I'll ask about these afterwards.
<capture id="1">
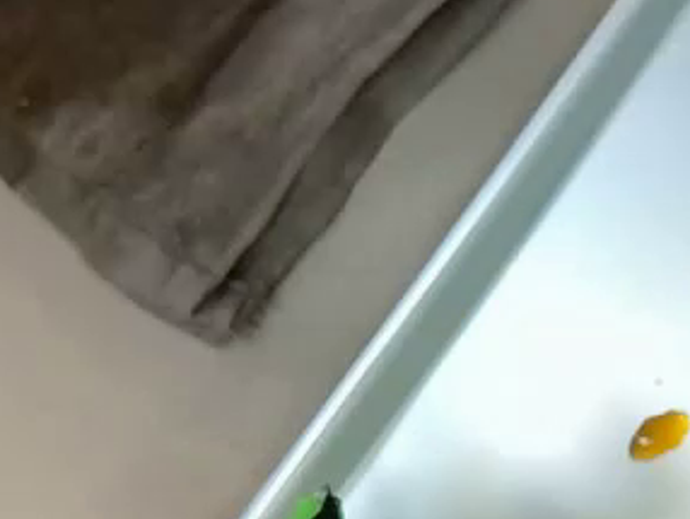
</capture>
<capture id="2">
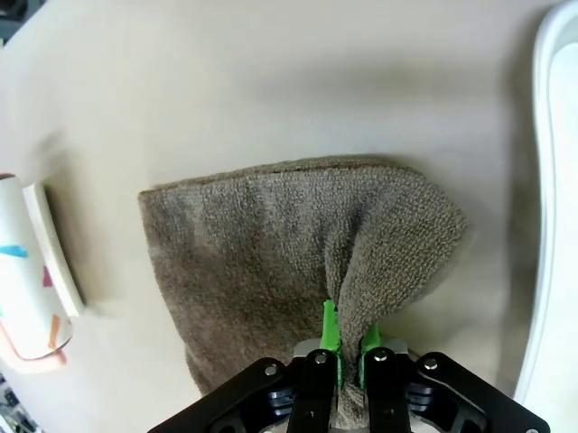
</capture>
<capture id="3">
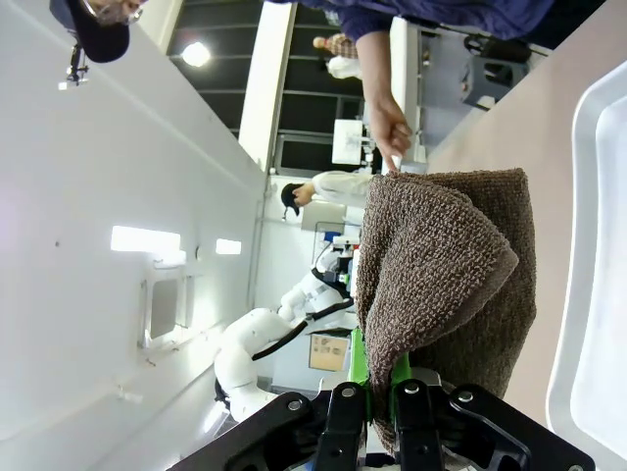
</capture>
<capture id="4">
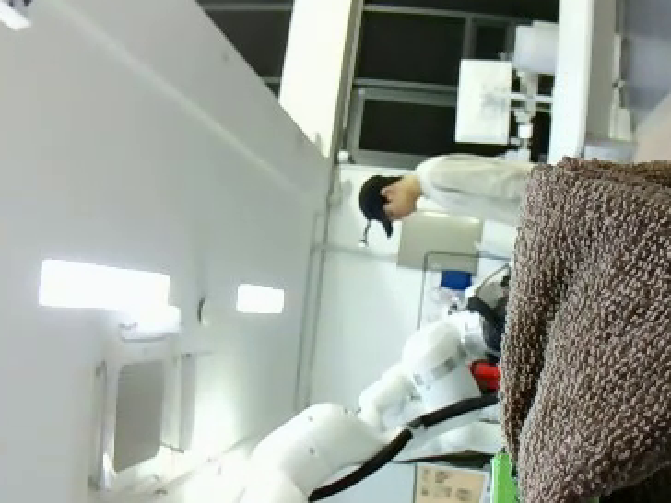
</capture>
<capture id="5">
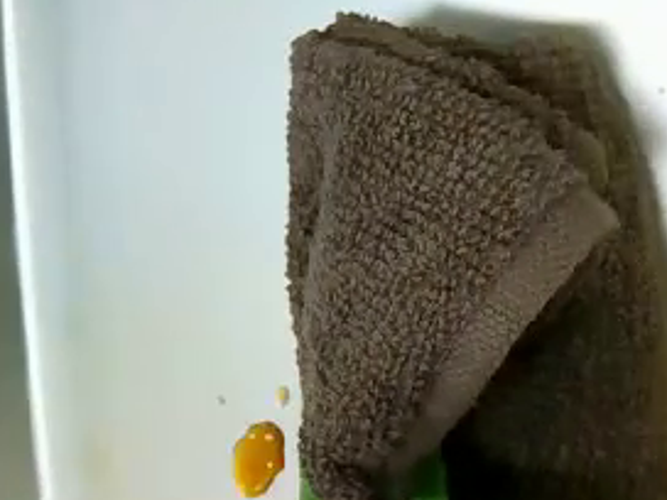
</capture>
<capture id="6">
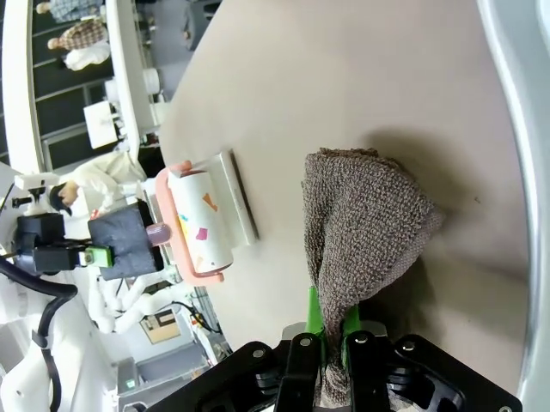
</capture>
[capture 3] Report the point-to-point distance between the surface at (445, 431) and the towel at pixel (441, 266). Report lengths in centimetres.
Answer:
5.4
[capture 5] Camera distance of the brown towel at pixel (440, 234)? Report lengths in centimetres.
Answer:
12.2
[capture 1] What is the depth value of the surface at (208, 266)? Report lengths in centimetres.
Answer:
23.4
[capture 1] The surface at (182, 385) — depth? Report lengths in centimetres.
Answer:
25.0
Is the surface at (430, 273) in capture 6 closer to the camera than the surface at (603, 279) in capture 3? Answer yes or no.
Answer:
yes
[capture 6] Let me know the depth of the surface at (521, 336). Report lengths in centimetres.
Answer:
9.6
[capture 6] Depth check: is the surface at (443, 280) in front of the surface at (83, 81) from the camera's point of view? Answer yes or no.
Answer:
yes
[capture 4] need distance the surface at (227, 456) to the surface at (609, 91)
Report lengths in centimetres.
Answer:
346.3
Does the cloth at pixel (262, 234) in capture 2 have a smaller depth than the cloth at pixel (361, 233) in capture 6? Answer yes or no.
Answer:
no
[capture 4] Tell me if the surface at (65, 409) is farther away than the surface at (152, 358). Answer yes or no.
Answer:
no
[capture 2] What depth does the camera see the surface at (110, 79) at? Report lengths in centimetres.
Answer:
15.7
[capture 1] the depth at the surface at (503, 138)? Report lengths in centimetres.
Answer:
25.2
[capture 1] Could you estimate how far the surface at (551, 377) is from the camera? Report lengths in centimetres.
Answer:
24.0
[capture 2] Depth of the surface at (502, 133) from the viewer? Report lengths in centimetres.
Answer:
11.2
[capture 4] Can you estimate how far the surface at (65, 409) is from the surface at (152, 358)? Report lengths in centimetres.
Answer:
77.5
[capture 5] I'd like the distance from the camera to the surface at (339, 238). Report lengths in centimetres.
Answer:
12.9
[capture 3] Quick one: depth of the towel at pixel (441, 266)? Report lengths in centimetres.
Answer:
11.3
